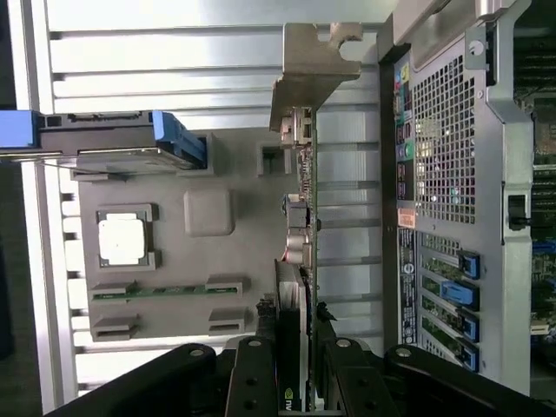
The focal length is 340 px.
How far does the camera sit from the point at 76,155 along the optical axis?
0.626 ft

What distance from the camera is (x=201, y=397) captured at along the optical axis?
0.312ft

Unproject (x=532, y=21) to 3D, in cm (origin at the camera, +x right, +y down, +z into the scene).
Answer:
(22.8, -17.1, 30.3)

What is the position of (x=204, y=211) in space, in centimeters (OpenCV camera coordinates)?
(-4.3, -0.1, 20.3)

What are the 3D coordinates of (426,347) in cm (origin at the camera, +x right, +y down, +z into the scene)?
(14.3, 12.9, 32.6)

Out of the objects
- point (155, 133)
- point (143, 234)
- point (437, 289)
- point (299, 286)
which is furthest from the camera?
point (143, 234)

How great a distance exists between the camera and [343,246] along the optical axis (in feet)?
1.167

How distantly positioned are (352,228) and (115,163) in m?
0.229

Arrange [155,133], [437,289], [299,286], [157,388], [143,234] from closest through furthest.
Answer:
[157,388], [299,286], [155,133], [437,289], [143,234]

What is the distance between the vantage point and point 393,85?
0.328 metres

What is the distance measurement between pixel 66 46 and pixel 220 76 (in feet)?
0.512

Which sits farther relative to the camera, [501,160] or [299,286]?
[501,160]

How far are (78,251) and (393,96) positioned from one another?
1.149ft

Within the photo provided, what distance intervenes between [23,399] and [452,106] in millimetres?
1605

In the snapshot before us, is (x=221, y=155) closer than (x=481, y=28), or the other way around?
(x=481, y=28)

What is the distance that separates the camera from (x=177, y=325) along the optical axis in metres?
0.346

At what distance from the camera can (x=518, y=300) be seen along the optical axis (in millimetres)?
191

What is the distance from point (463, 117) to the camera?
222mm

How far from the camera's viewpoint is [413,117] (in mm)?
294

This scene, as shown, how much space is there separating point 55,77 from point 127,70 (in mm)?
73

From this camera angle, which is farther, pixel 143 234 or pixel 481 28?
pixel 143 234

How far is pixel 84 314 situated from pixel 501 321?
369 mm

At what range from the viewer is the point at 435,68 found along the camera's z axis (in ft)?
0.835
